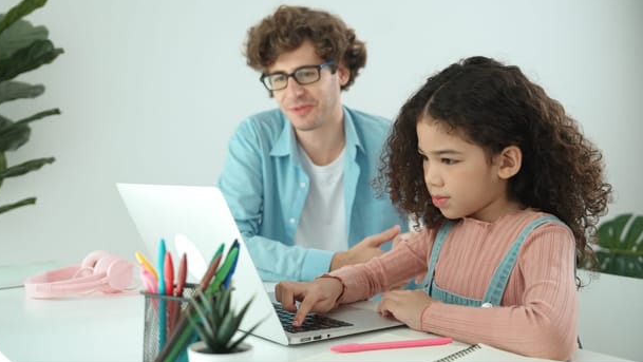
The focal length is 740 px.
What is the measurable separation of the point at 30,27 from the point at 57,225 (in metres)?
1.30

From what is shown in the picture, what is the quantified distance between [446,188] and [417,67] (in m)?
2.24

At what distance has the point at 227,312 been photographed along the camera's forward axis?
2.49ft

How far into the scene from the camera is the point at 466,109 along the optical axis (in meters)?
1.24

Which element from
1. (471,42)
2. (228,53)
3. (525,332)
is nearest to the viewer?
(525,332)

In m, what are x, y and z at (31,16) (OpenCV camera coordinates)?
(-0.97, -0.55, 2.45)

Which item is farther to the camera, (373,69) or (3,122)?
(373,69)

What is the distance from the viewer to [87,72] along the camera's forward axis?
2566 millimetres

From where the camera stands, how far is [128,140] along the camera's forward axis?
268 centimetres

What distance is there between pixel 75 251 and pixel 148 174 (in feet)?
1.25

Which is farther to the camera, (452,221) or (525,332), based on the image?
(452,221)

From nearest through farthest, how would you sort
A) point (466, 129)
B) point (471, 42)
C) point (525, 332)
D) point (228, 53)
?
point (525, 332) → point (466, 129) → point (228, 53) → point (471, 42)

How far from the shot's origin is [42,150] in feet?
8.21

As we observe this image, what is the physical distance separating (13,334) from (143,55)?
1710 millimetres

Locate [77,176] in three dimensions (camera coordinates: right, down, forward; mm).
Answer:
(-856, -15, 2581)

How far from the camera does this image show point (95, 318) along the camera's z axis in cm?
124

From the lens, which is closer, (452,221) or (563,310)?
(563,310)

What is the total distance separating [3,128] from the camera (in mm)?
1308

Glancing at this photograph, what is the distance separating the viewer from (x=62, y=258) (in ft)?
8.40

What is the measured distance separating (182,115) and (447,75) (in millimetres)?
1634

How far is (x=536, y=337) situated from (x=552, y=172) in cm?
39

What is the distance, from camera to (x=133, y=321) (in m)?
1.22

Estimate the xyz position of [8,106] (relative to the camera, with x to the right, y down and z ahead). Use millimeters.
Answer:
(-1022, -245, 2406)
